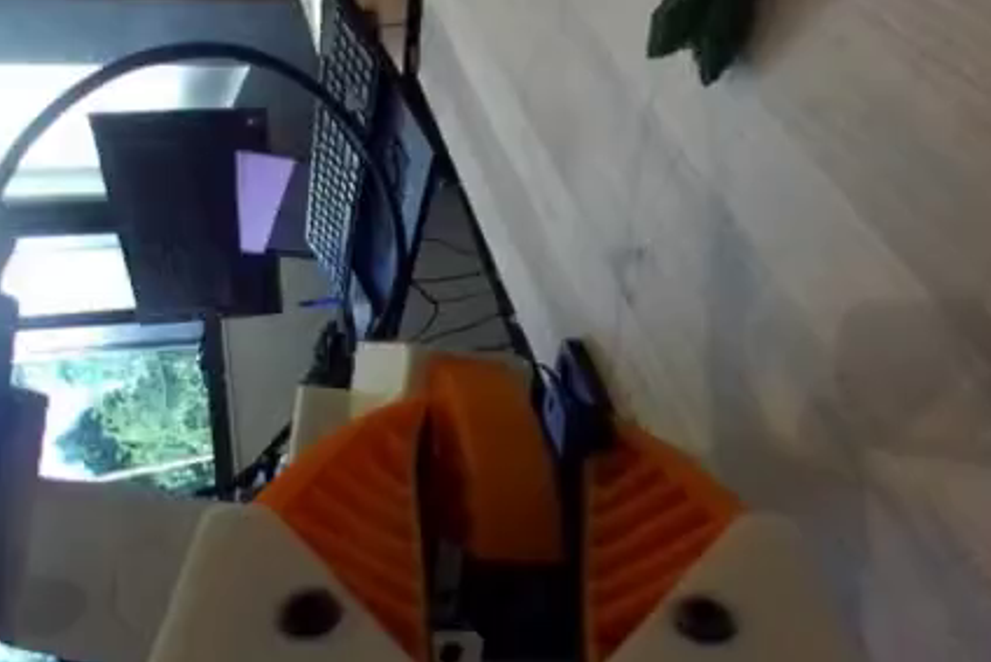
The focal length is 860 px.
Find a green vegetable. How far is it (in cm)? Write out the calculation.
Position in the image: (707, 19)
Opposite edges: (653, 12), (756, 35)
Size in the image = √((756 − 653)² + (35 − 12)²) = 106 px
Actual size ≈ 4.1 cm
Distance from the camera = focal length × actual size ÷ size in the image = 860 × 4.1 ÷ 106 = 33.3 cm
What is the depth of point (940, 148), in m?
0.24
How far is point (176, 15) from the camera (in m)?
2.79
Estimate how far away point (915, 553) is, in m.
0.27
